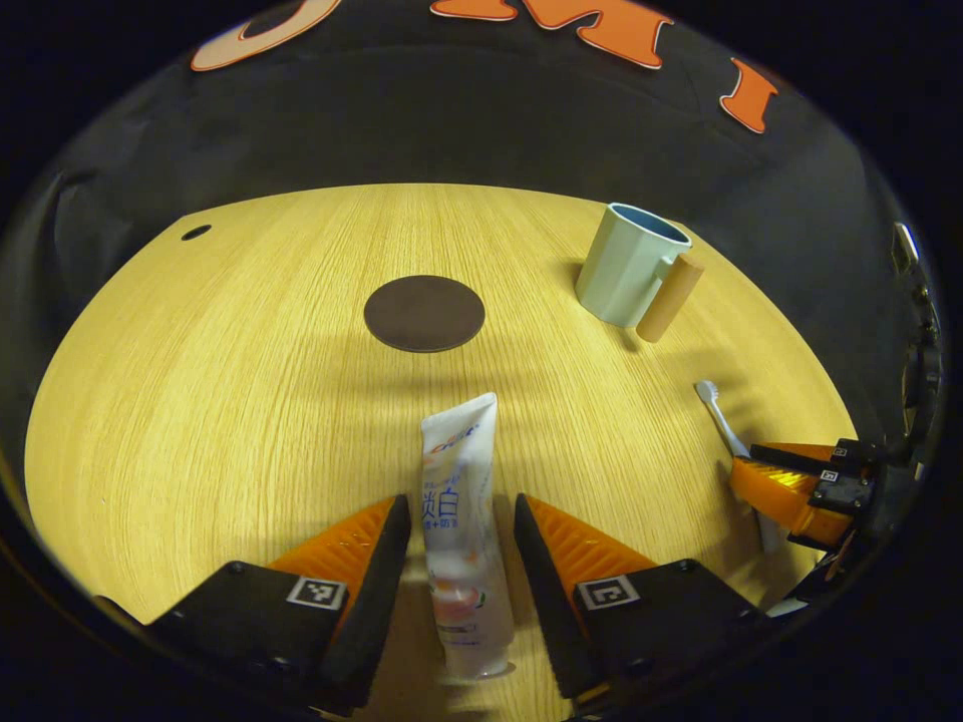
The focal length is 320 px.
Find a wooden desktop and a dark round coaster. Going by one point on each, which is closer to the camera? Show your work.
Wooden desktop: pixel (219, 381), depth ≈ 16.5 cm
Dark round coaster: pixel (423, 313), depth ≈ 22.0 cm
Depths: 16.5 < 22.0
Answer: wooden desktop
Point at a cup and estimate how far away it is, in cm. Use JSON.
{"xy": [624, 265], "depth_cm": 19.7}
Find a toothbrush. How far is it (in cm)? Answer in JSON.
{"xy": [709, 396], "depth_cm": 19.2}
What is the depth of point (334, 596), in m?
0.060
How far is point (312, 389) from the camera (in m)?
0.171
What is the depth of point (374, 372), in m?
0.184
